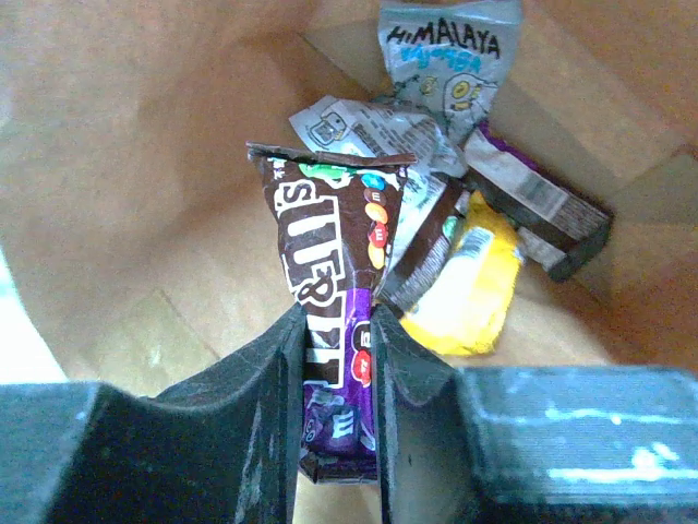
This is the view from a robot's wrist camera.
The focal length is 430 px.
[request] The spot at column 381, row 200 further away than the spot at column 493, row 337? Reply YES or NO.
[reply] NO
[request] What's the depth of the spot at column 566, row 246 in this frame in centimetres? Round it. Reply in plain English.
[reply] Looks like 30 cm.
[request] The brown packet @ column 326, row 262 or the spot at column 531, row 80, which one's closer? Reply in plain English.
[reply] Should be the brown packet @ column 326, row 262.
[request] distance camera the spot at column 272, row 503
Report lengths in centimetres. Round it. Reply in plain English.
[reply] 8 cm.
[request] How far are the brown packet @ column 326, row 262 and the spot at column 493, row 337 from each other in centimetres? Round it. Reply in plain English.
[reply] 18 cm or so.
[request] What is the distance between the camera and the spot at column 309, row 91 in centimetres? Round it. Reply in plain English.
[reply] Maybe 30 cm.
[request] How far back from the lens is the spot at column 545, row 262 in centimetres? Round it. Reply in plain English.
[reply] About 32 cm.
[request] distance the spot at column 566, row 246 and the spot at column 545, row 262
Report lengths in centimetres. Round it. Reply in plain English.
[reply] 2 cm
